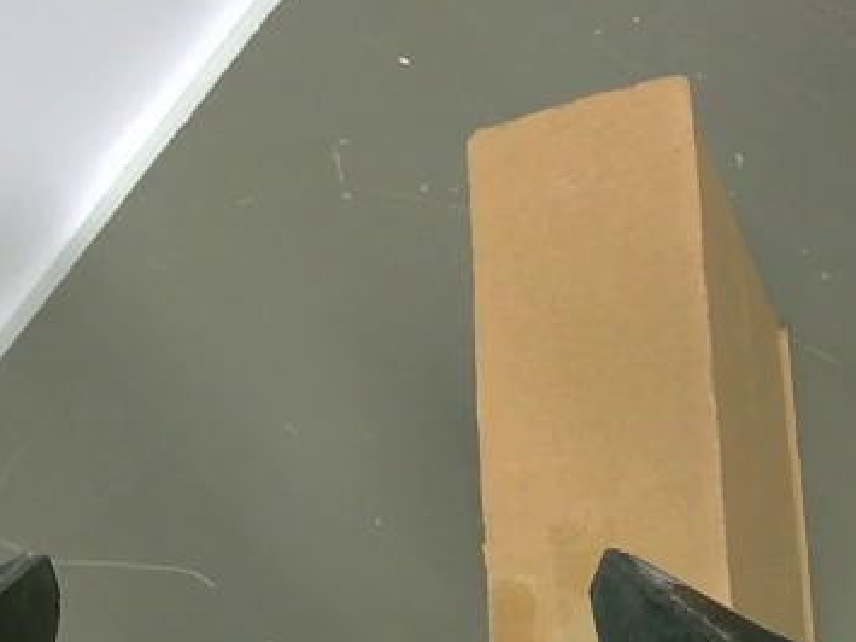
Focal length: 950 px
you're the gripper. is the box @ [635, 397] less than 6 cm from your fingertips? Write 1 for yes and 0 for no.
0
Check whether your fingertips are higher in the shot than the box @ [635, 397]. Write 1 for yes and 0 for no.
0
